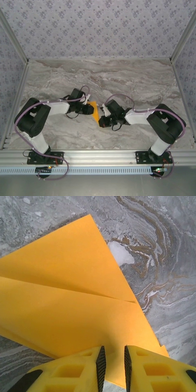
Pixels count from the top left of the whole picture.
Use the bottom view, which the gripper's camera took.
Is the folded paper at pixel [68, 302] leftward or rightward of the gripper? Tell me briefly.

From what I can see, left.

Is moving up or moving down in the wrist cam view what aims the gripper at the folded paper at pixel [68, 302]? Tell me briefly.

The answer is up.

